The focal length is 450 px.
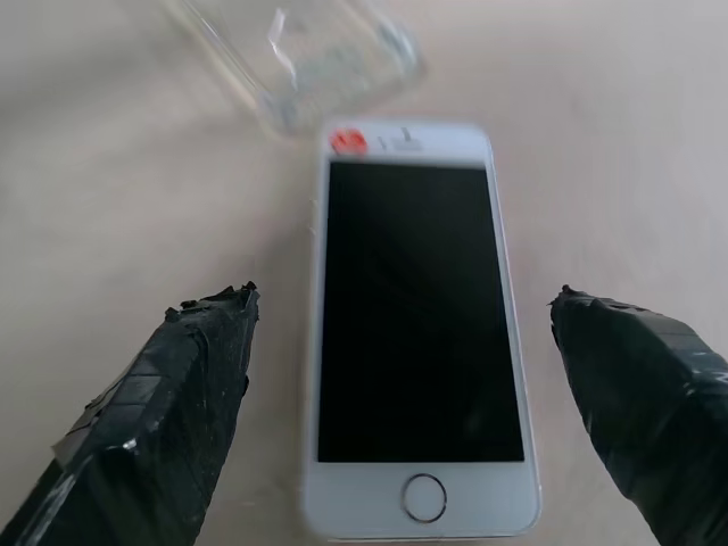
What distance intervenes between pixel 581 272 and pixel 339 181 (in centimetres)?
7.2

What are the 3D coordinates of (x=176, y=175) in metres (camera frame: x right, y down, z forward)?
(-0.054, -0.029, 0.133)

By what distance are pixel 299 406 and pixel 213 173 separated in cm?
7.5

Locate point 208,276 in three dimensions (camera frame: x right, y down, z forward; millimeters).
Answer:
(-39, 1, 118)

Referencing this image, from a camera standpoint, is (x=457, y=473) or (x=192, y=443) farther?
(x=457, y=473)

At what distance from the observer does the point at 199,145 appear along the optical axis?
13.8 centimetres

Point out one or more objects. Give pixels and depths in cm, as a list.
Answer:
- phone (418, 340): 10.7 cm

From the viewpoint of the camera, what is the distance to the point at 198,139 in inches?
5.49

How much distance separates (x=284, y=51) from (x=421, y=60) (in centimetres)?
4.8

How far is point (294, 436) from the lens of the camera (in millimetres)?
98

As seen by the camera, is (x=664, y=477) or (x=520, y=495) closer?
(x=664, y=477)

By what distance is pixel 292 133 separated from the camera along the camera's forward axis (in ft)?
0.463

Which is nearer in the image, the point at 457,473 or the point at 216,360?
the point at 216,360

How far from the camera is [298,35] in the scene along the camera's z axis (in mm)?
158

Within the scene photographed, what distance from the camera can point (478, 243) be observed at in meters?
0.121

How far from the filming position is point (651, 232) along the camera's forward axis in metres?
0.130

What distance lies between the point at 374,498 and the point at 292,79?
0.129 metres

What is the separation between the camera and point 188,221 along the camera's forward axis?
0.415ft
